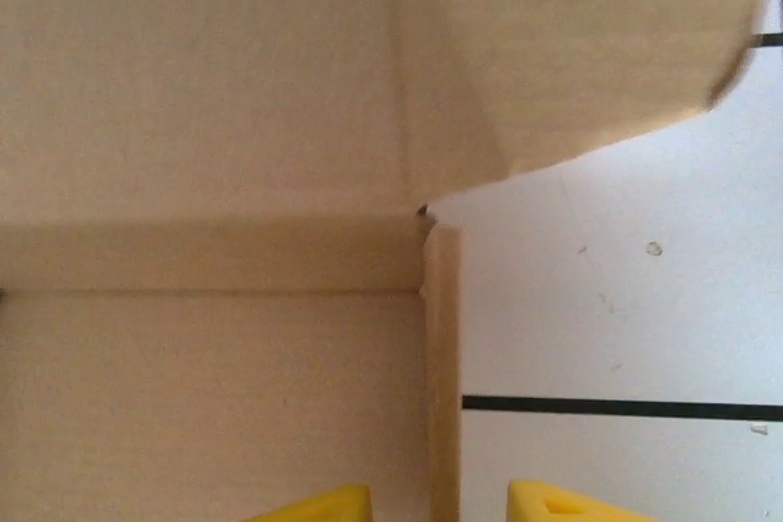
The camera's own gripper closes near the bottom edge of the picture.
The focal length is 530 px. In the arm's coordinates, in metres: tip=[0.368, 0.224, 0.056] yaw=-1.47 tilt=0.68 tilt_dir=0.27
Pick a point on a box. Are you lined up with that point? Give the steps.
Box: at (230, 321)
Spot straight below the gripper: (460, 484)
Gap right in the picture: about -0.063 m
Gap up in the picture: about 0.044 m
Picture right, in the arm's axes = (cos(yaw), sin(yaw)) = (cos(-1.47), sin(-1.47)) = (0.101, -0.995)
Picture up, in the arm's axes = (-sin(yaw), cos(yaw)) = (0.995, 0.101)
Move = gap right * picture right + gap up * picture up = -0.063 * (0.101, -0.995) + 0.044 * (0.995, 0.101) = (0.037, 0.067) m
Goal = tip + move = (0.368, 0.224) + (0.037, 0.067) = (0.405, 0.291) m
Length of the move = sqrt(0.037^2 + 0.067^2) = 0.077 m
Lined up (within 0.02 m)? 0.077 >= 0.02, so no
